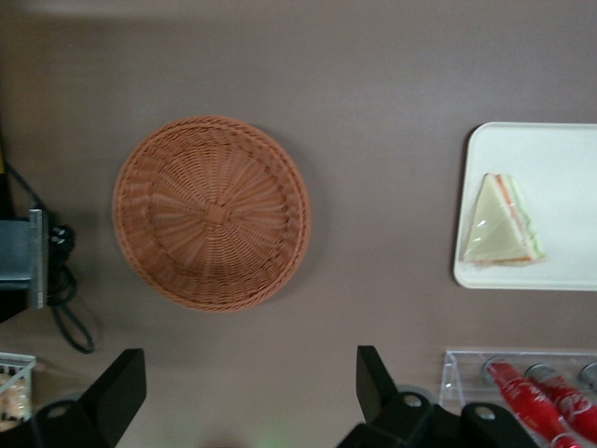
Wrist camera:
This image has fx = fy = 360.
Operator: How much distance separates the camera from the point at <173, 277>? [meters] Leave out the unit.
Robot: 0.578
Operator: I'm checking: the tray seen at <560, 159> further than 0.3 meters from the camera?
Robot: Yes
Operator: please estimate depth for the point at <138, 21>
[meters] Leave out the unit.
Robot: 0.528
Operator: Please tell me the depth of the point at <318, 184> as seen from the camera. [meters] Leave out the unit.
Robot: 0.576
Operator: Please estimate how far the point at <138, 21> lies from the tray seen at <560, 159>. [meters] Leave out the unit.
Robot: 0.672
Operator: distance from camera to the point at <228, 42>? [meters] Leave out the unit.
Robot: 0.533
Operator: I'd like the distance from the camera to the point at <42, 311>. [meters] Leave out the unit.
Robot: 0.629
